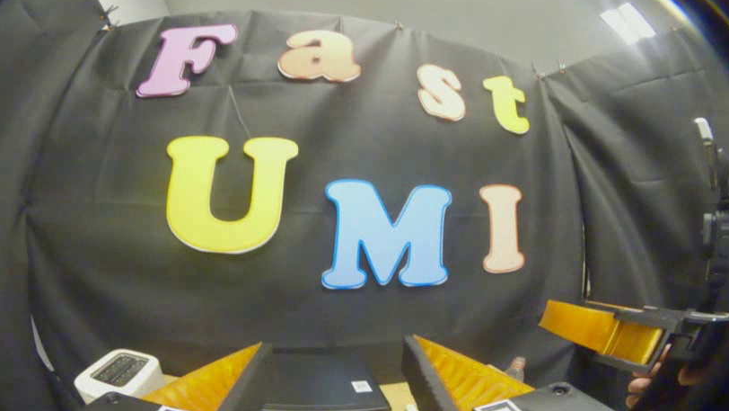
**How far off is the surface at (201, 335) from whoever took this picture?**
The estimated depth of the surface at (201, 335) from the camera is 59.5cm.

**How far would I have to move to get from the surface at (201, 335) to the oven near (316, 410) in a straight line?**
The straight-line distance between the surface at (201, 335) and the oven near (316, 410) is 44.2cm.

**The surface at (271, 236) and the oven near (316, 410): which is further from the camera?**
Comparing the surface at (271, 236) with the oven near (316, 410), the object at greater depth is the surface at (271, 236).

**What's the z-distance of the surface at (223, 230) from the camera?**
The distance from the camera to the surface at (223, 230) comes out to 64.7cm.

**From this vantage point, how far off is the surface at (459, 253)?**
The surface at (459, 253) is at a depth of 82.4cm.

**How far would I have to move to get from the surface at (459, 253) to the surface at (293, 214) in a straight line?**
The surface at (459, 253) and the surface at (293, 214) sit about 50.0cm from each other.

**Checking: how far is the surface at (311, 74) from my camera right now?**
In camera coordinates, the surface at (311, 74) has a depth of 80.7cm.

